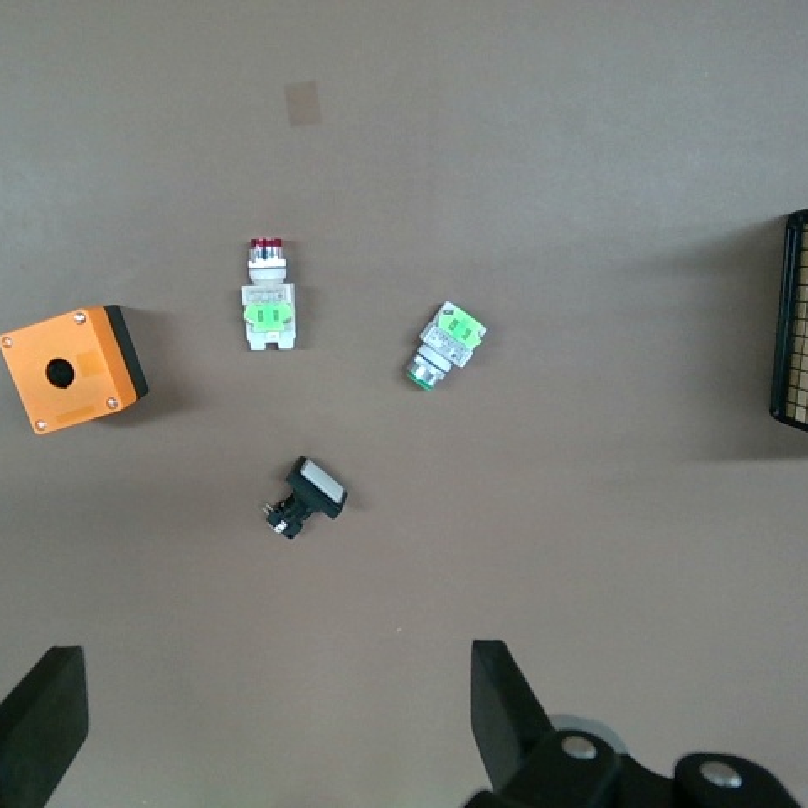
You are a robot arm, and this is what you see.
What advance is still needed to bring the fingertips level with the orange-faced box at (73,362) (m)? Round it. 0.31 m
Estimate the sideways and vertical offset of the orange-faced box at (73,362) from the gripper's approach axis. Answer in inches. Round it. left: 7 in; up: 3 in
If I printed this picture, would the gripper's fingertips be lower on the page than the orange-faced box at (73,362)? yes
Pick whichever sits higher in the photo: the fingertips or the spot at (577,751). the fingertips
